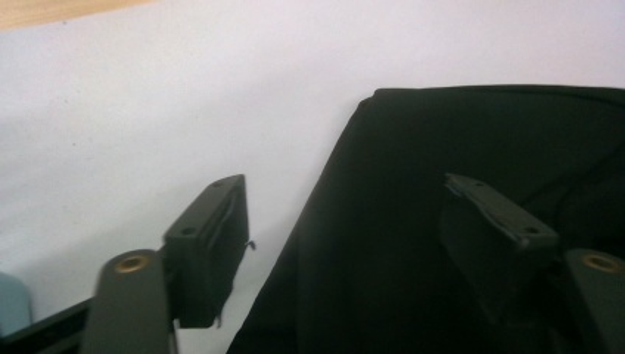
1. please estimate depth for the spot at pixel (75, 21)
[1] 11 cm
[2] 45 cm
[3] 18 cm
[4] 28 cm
3
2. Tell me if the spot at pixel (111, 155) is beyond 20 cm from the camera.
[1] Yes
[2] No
2
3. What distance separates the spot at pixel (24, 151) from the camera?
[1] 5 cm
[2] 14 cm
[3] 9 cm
2
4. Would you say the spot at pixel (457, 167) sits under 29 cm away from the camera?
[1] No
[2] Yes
2
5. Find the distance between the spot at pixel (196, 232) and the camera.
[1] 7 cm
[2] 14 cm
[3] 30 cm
1
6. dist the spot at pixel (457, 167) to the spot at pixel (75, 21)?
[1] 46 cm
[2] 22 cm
2
